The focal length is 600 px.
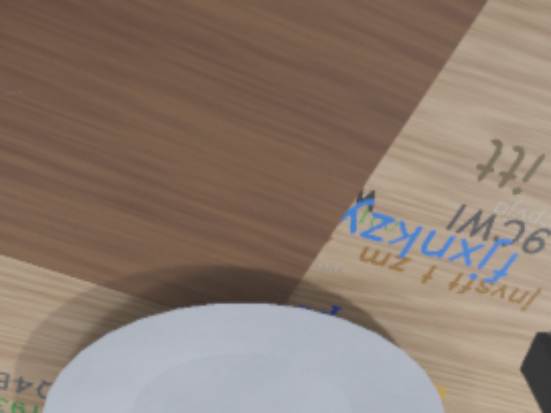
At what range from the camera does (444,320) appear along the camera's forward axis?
1.222ft

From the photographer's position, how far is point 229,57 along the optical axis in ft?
0.869

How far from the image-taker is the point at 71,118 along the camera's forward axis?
277mm

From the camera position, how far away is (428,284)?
13.94 inches

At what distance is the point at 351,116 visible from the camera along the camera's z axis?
28.7 centimetres

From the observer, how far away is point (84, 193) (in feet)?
0.992

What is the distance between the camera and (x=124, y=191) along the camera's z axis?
0.995ft

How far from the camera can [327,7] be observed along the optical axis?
255 mm

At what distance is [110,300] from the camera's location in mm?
348

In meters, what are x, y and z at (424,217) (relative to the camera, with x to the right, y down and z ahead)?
(0.077, 0.005, 0.326)
